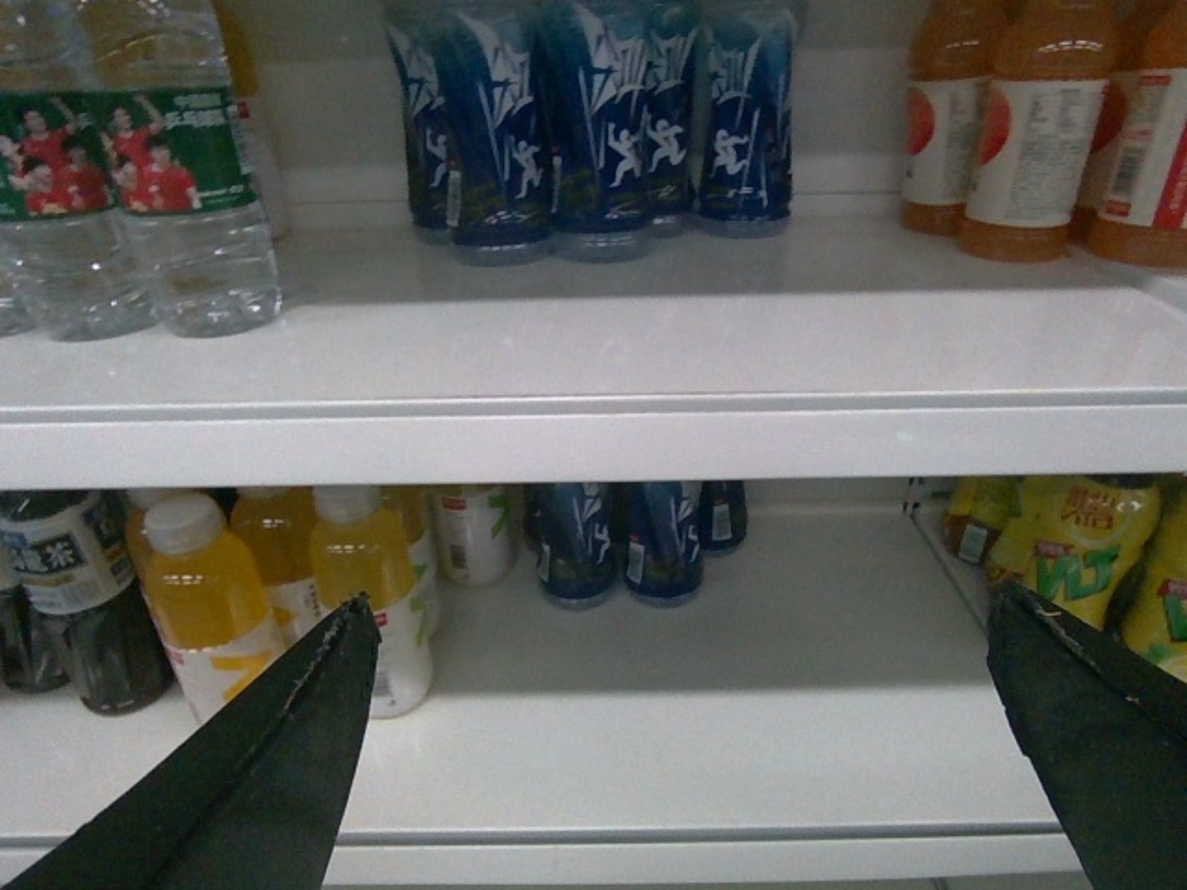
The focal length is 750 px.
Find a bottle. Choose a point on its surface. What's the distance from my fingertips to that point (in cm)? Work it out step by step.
Where the fingertips would meet: at (674, 631), depth ~ 10.0 cm
Bottle: at (1058, 54), depth ~ 41.8 cm
Forward = object depth - fingertip depth = 41.8 - 10.0 = 31.8 cm
Right of the fingertips ~ 24.5 cm
Down from the fingertips ~ -25.5 cm
Straight-line distance = sqrt(forward**2 + right**2 + down**2) = sqrt(31.8**2 + 24.5**2 + (-25.5)**2) = 47.6 cm
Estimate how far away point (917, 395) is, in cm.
30.9
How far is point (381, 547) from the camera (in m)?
0.482
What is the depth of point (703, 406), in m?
0.311
